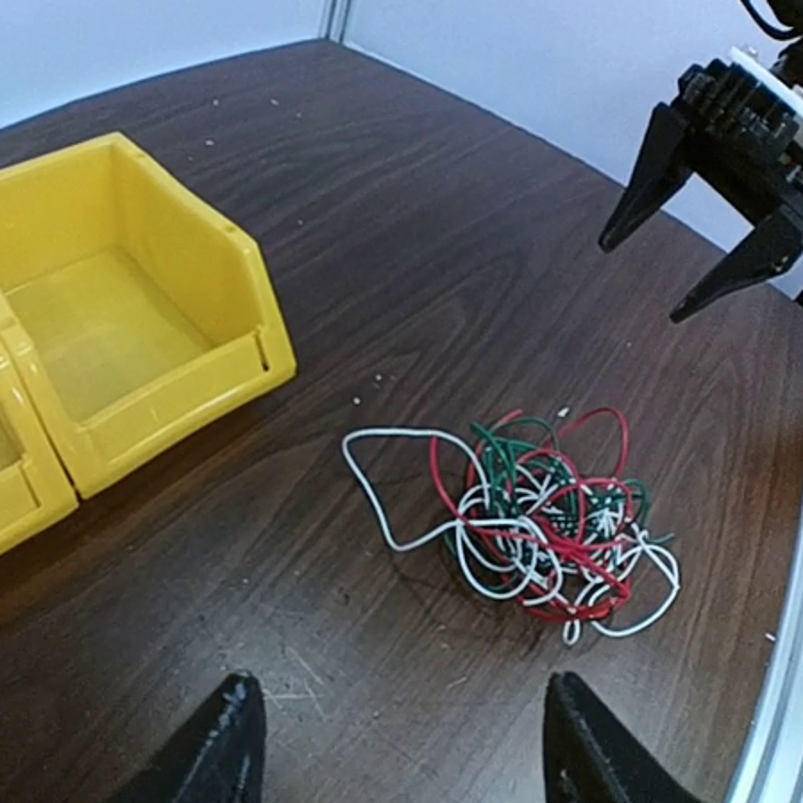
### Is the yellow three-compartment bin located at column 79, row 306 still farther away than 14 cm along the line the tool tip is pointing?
Yes

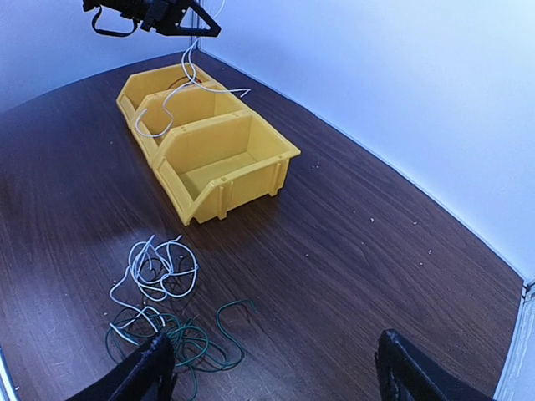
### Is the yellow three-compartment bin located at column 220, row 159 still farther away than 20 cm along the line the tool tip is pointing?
Yes

